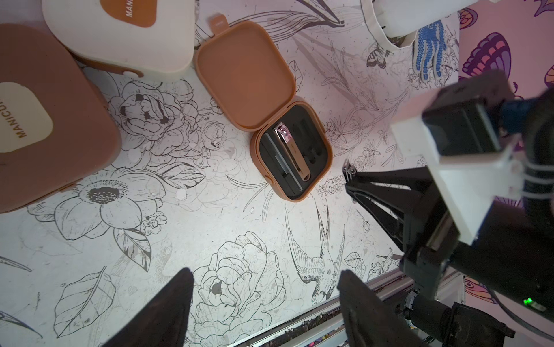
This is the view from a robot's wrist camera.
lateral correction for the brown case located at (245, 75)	Left.
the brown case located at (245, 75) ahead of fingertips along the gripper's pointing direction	20.5 centimeters.
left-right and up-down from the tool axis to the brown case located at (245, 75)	Left by 2.8 centimeters; up by 7.8 centimeters.
